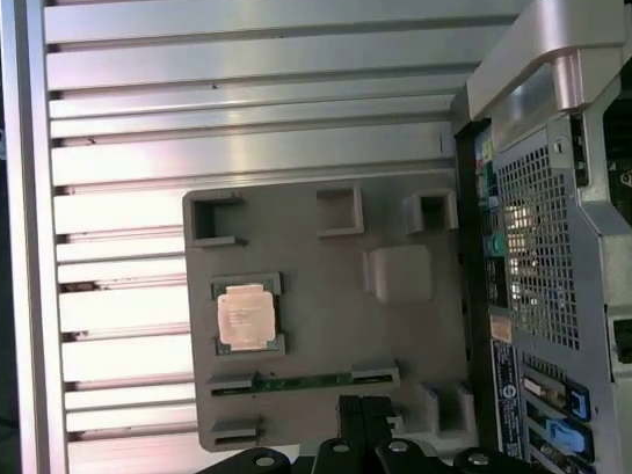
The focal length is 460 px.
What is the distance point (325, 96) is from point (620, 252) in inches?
9.87

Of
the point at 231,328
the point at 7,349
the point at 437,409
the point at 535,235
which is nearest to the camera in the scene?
the point at 535,235

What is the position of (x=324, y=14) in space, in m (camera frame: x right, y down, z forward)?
(0.007, -0.185, 0.381)

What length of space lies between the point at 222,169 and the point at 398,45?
0.18m

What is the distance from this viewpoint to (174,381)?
1.209 ft

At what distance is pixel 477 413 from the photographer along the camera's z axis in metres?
0.35

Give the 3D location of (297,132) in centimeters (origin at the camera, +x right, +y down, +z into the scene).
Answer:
(-1.5, -8.5, 37.7)

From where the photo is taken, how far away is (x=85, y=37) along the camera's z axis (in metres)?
0.38

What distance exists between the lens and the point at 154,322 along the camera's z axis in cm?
37.1

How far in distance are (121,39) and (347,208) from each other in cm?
23.3

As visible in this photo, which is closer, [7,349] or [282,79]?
[282,79]

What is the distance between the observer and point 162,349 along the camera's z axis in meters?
0.37

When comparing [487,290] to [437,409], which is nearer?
[437,409]

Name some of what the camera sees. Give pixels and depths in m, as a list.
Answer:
- thin green circuit strip (312, 379): 0.354 m
- cpu (246, 313): 0.350 m

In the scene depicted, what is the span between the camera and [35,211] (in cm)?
37.8

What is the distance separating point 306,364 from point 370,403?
215 mm

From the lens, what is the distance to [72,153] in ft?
1.24

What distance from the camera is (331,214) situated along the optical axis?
366 mm
